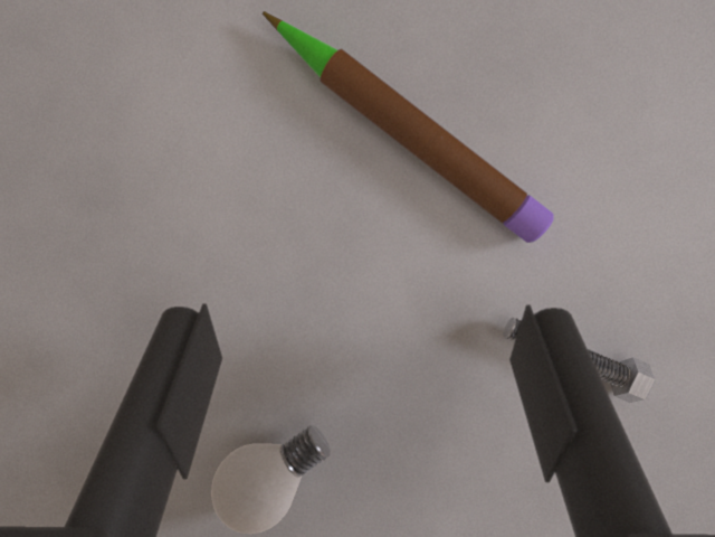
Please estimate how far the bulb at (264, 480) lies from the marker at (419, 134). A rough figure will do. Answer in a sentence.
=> The direct distance between the bulb at (264, 480) and the marker at (419, 134) works out to 118 mm.
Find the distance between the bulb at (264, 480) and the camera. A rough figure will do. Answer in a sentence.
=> The distance from the camera to the bulb at (264, 480) comes out to 147 mm.
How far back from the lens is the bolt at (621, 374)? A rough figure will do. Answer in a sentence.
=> The distance from the camera to the bolt at (621, 374) comes out to 153 mm.
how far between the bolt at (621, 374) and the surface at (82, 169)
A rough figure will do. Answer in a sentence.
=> The straight-line distance between the bolt at (621, 374) and the surface at (82, 169) is 195 mm.
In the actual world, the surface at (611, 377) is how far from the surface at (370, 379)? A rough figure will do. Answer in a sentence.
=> The distance of the surface at (611, 377) from the surface at (370, 379) is about 79 mm.
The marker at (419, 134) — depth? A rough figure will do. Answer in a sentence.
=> From the viewpoint of this photo, the marker at (419, 134) is 149 mm away.
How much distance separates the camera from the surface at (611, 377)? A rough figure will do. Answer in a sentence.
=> The surface at (611, 377) has a depth from the camera of 154 mm.
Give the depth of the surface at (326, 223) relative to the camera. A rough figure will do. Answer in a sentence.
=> The surface at (326, 223) sits 164 mm from the camera.
